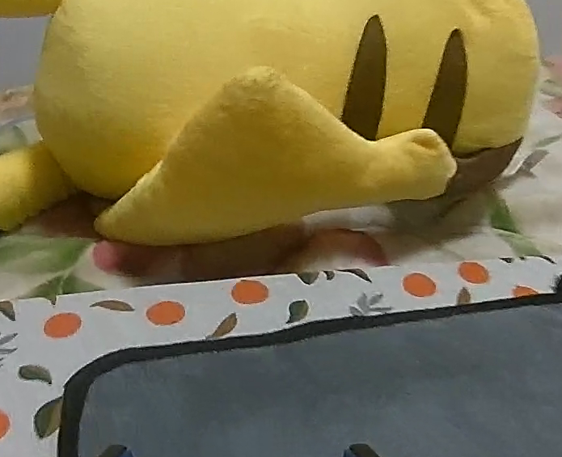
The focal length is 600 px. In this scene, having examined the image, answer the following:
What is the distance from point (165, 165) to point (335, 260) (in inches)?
5.21

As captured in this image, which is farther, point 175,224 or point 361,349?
point 175,224

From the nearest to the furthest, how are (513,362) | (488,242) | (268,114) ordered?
(513,362), (268,114), (488,242)

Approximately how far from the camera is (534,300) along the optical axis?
0.330 metres

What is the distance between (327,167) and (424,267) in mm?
88

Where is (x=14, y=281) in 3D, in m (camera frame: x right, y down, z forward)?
(-0.173, 0.031, 0.366)

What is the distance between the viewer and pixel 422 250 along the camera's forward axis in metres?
0.434

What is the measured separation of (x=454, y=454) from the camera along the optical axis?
224 millimetres

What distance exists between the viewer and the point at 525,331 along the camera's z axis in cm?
30.2

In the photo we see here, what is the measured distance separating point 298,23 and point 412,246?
0.179 metres

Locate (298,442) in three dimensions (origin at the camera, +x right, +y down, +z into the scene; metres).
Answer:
(0.008, 0.085, 0.230)

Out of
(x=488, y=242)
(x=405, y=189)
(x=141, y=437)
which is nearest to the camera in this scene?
(x=141, y=437)

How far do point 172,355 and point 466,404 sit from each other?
13.8 centimetres

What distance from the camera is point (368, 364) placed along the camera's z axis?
0.275 metres

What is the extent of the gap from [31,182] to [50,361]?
19.3 centimetres

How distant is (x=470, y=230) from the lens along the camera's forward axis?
465mm

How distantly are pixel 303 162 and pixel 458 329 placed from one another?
12.3cm

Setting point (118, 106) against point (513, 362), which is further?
point (118, 106)

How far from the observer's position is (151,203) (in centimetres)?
35.0

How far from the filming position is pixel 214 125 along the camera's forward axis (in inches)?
12.07

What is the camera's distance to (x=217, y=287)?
1.121 feet

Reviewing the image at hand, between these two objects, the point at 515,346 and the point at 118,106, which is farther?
the point at 118,106

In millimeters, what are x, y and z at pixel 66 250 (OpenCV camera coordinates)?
(-146, 12, 393)
